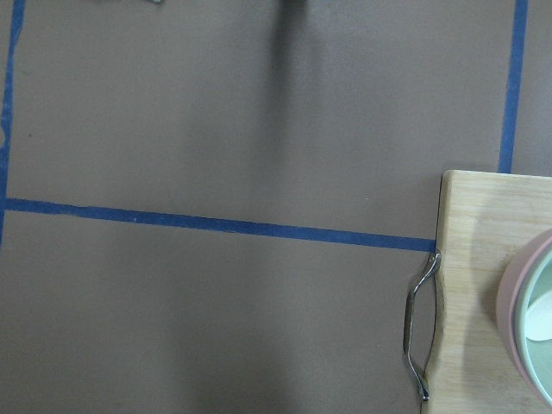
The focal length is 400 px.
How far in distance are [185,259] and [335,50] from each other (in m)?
0.205

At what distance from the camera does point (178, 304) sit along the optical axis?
1.055 feet

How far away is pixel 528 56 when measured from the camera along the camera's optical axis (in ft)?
1.028

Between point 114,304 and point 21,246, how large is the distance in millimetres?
89

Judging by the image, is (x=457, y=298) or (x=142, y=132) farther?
(x=142, y=132)

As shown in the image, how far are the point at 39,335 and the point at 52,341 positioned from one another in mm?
12

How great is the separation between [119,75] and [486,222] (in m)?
0.308

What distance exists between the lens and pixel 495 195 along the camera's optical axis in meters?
0.299

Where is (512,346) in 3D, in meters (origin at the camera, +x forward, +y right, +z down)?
(0.247, 0.146, 0.087)

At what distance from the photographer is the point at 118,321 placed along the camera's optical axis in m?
0.323

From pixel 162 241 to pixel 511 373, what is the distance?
0.287m

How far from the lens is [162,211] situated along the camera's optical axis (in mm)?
321

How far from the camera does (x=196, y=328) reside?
32.1 cm

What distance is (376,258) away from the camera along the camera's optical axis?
317mm

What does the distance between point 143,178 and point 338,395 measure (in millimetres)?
234

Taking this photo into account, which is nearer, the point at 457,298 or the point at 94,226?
the point at 457,298

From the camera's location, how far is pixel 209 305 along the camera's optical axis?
1.053ft

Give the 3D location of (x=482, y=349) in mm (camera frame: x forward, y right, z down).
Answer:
(300, 155, 109)

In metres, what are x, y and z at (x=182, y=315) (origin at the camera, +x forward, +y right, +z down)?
(0.322, -0.076, 0.088)

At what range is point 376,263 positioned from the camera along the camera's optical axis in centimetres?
31.7
